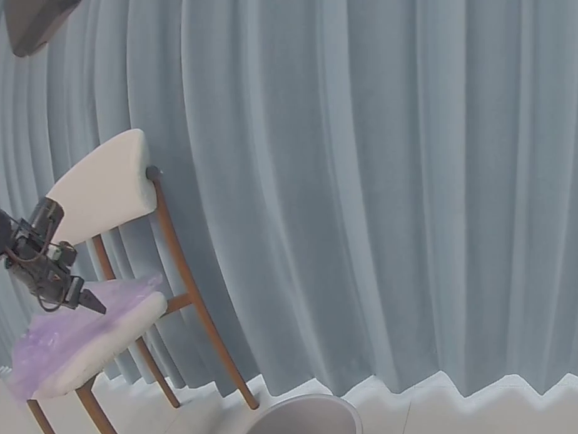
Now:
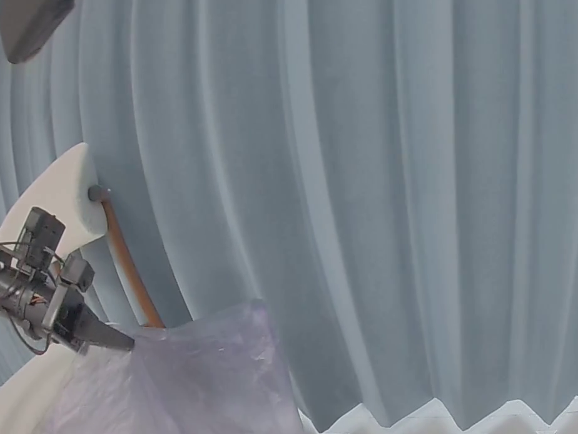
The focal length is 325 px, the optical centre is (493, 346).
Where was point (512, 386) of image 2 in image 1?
[509, 359]
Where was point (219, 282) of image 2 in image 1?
[255, 260]
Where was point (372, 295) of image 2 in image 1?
[392, 274]
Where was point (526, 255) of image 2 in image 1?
[523, 243]
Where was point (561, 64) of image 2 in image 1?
[553, 86]
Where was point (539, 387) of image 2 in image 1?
[533, 360]
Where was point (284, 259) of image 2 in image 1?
[317, 241]
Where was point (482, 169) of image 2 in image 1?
[488, 170]
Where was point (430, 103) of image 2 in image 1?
[447, 116]
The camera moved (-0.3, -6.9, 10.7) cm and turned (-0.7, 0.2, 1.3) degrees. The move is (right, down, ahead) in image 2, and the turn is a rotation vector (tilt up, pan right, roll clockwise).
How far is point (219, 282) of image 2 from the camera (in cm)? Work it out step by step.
Same point in image 1: (255, 260)
Lens distortion: too large to triangulate
Estimated depth ~ 57.1 cm
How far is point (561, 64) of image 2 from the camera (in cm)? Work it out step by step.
Same point in image 1: (553, 86)
Lens distortion: too large to triangulate
Estimated depth ~ 39.1 cm
